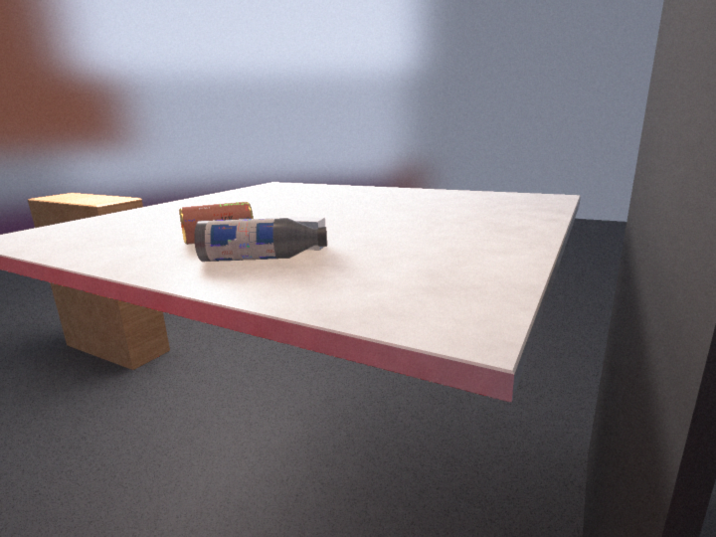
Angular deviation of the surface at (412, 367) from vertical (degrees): 0°
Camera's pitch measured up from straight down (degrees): 72°
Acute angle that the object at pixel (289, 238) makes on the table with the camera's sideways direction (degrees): 2°
